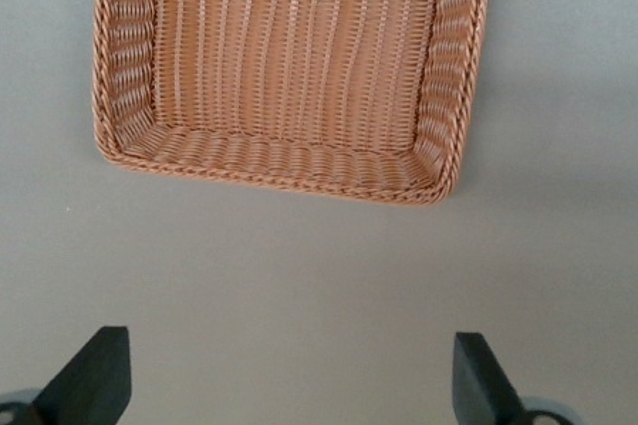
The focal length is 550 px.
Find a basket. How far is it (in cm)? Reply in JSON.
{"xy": [283, 49], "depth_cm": 54.8}
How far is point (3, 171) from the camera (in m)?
0.59
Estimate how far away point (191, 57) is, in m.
0.55
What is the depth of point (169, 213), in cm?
59.5
